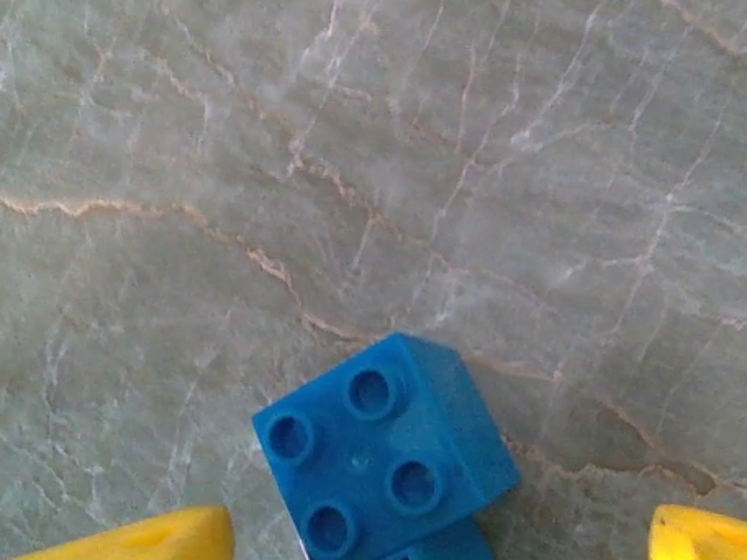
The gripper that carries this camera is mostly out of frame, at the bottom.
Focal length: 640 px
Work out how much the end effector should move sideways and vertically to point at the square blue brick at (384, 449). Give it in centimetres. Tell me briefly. 0.9 cm to the left and 0.4 cm up.
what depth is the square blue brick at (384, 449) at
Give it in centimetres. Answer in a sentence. Its depth is about 10.5 cm.
